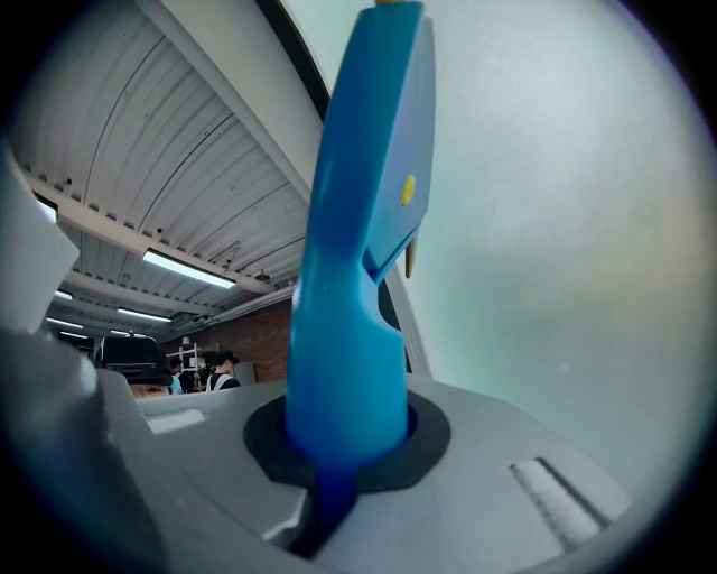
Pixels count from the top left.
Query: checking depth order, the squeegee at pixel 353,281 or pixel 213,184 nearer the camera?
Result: The squeegee at pixel 353,281.
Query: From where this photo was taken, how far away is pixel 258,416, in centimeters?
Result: 5.0 centimeters.
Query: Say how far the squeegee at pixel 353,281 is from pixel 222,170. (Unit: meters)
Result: 1.651 meters.
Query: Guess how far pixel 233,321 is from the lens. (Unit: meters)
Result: 3.192 meters.
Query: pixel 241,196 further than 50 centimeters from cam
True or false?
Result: True.
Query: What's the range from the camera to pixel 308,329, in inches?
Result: 2.3 inches.
